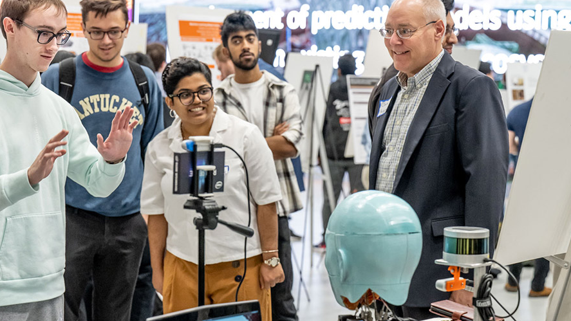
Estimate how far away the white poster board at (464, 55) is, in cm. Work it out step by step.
Edge pixels: (451, 54), (480, 60)
True span ≈ 23.0 cm
Apparent span = sqrt((480 - 451)^2 + (60 - 54)^2) = 30 px
Focal length ≈ 730 px
Distance from the camera = focal length * true span / apparent span = 730 * 23.0 / 30 = 559.7 cm
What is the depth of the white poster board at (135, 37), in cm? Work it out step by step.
Edge pixels: (134, 22), (134, 52)
True span ≈ 19.8 cm
Apparent span = 52 - 22 = 30 px
Distance from the camera = focal length * true span / apparent span = 730 * 19.8 / 30 = 481.8 cm
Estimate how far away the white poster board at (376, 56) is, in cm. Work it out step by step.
Edge pixels: (377, 29), (368, 77)
True span ≈ 36.3 cm
Apparent span = sqrt((377 - 368)^2 + (77 - 29)^2) = 49 px
Distance from the camera = focal length * true span / apparent span = 730 * 36.3 / 49 = 540.8 cm
